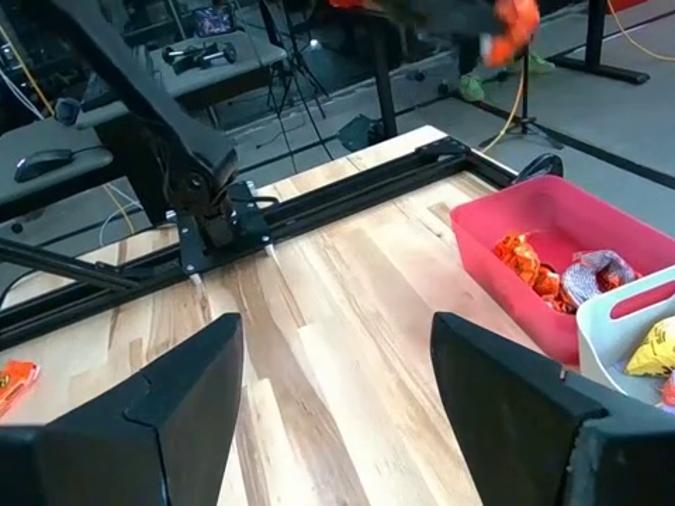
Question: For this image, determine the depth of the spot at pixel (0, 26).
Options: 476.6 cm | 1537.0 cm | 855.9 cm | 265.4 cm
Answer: 265.4 cm

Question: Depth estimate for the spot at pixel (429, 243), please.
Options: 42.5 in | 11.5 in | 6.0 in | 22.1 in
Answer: 22.1 in

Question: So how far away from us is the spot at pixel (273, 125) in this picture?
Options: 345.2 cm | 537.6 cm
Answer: 345.2 cm

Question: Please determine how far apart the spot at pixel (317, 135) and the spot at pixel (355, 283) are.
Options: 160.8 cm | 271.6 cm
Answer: 271.6 cm

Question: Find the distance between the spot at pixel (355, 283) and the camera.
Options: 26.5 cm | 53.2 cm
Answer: 53.2 cm

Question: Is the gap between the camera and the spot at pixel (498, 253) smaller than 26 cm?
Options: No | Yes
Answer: No

